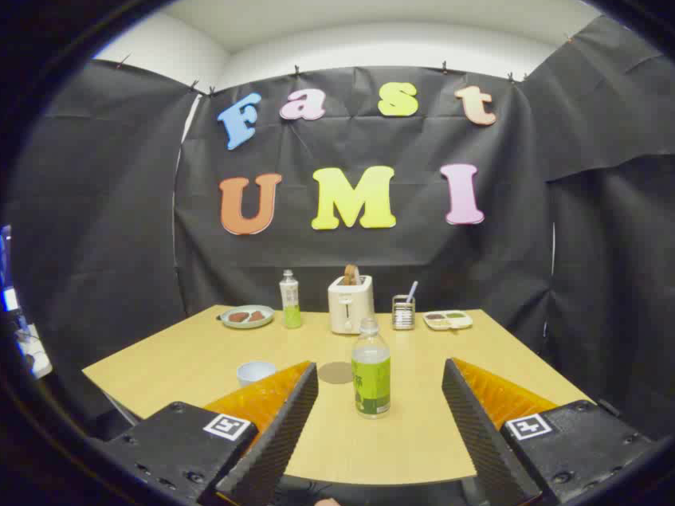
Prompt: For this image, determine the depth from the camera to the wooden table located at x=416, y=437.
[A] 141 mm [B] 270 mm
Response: [B] 270 mm

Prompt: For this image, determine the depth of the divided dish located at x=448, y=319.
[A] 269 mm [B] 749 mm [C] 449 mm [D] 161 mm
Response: [B] 749 mm

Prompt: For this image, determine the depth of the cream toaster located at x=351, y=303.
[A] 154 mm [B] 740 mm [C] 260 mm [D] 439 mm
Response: [B] 740 mm

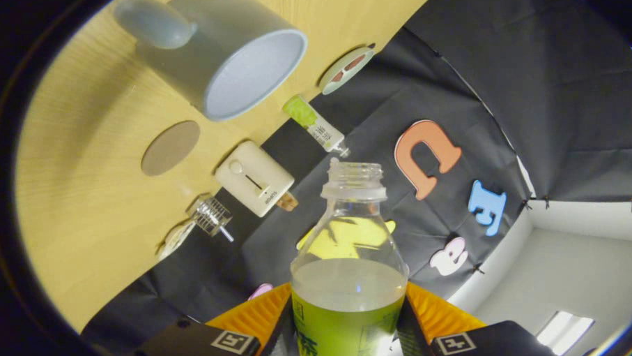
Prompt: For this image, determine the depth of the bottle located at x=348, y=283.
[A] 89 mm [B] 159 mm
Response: [A] 89 mm

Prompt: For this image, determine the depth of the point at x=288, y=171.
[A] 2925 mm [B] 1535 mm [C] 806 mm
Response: [C] 806 mm

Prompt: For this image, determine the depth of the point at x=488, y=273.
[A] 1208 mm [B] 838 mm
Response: [A] 1208 mm

